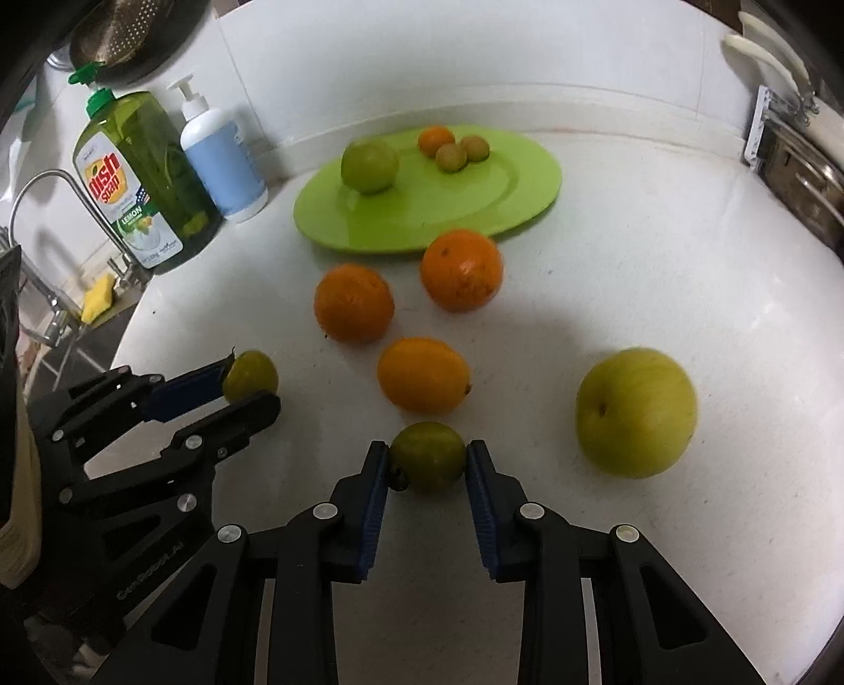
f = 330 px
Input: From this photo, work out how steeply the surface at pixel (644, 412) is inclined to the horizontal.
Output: 27°
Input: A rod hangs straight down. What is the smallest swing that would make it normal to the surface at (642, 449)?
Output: 54°
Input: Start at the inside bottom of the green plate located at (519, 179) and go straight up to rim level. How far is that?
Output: 0.6 inches
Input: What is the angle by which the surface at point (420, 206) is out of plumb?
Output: 90°
